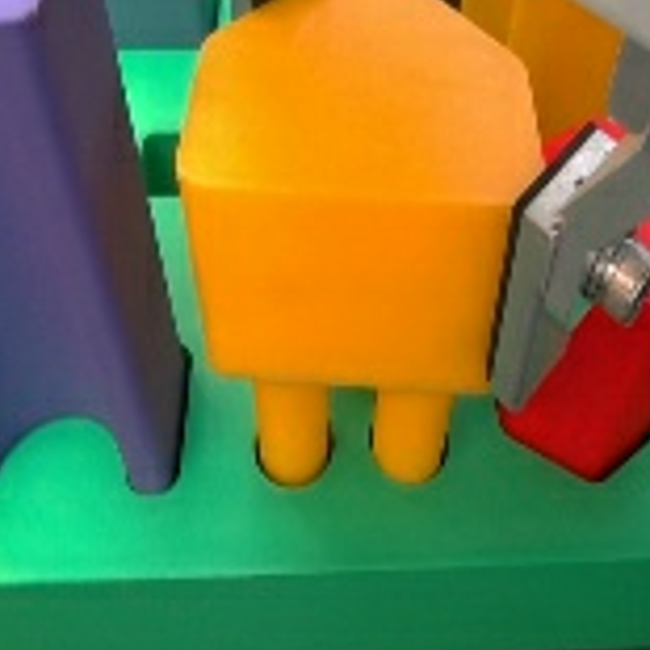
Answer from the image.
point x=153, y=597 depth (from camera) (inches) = 6.6
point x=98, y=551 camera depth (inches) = 6.5
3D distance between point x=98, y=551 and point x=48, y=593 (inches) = 0.6
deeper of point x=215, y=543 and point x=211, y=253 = point x=215, y=543
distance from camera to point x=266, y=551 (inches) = 6.5
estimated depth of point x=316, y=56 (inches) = 5.6
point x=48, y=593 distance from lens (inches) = 6.5
